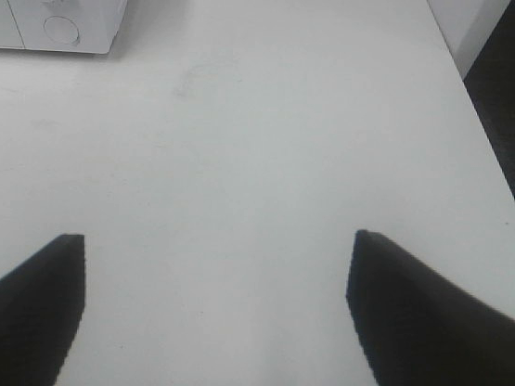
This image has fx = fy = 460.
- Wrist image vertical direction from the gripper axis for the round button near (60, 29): up
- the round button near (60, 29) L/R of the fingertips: left
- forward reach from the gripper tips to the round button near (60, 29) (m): 0.404
